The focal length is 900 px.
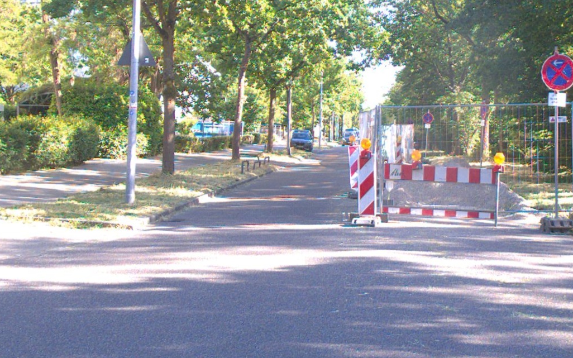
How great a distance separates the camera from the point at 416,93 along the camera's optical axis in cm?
6798

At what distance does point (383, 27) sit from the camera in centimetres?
5552

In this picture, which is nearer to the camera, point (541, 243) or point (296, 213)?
point (541, 243)

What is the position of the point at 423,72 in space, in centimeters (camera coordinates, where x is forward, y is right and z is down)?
(6813, 1041, -771)

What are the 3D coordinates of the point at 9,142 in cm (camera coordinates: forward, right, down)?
(2614, -789, -99)

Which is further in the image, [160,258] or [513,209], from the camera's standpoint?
[513,209]

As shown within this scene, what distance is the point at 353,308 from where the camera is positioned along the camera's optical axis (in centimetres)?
789

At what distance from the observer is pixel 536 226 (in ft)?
51.7

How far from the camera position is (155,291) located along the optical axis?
355 inches

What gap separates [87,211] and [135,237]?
305cm

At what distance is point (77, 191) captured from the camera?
22096mm

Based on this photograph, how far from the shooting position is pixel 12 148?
26.2 m

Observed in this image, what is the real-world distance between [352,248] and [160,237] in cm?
358

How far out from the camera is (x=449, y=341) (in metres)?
6.71

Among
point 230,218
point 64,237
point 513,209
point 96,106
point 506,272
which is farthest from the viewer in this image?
point 96,106

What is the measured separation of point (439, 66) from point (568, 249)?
49.0m

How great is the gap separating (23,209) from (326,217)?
5.45 m

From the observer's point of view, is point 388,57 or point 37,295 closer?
point 37,295

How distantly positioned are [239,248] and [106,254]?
5.77 ft

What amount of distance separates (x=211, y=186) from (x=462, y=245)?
12223 millimetres

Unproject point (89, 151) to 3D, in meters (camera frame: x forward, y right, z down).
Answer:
(33.24, -7.16, -0.96)

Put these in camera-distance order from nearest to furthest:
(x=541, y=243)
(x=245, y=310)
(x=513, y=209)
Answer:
(x=245, y=310) → (x=541, y=243) → (x=513, y=209)

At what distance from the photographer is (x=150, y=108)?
1731 inches
